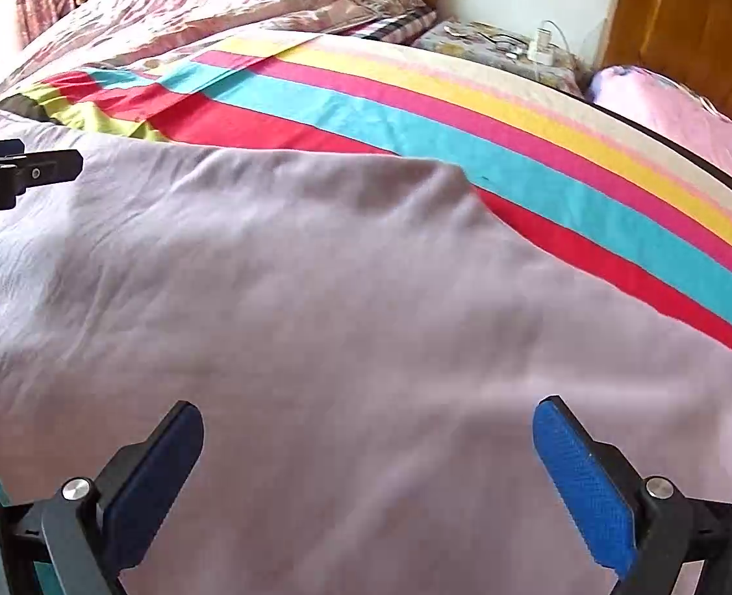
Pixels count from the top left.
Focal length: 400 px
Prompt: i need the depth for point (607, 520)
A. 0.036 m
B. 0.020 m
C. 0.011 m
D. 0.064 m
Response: D

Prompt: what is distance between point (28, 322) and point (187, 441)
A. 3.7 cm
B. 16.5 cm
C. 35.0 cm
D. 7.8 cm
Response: B

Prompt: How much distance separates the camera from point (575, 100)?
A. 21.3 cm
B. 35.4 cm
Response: B

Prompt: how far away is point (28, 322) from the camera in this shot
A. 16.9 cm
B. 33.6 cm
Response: A

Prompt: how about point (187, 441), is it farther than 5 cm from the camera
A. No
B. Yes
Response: B

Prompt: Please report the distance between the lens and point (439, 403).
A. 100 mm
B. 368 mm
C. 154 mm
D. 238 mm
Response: C

